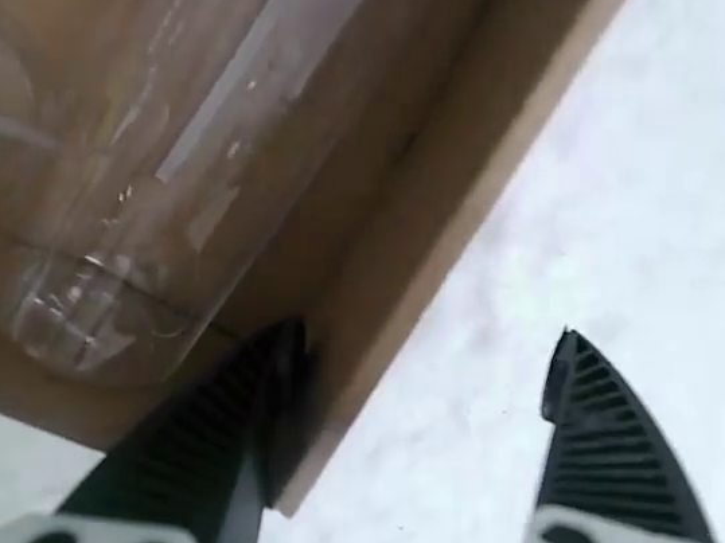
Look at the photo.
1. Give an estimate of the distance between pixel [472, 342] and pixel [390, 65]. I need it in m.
0.069 metres
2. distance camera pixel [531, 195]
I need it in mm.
141 millimetres
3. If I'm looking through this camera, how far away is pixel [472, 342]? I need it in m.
0.152 metres
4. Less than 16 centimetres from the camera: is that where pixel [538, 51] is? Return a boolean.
True
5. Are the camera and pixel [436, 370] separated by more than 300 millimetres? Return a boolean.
False
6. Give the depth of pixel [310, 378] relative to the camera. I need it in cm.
12.6 centimetres
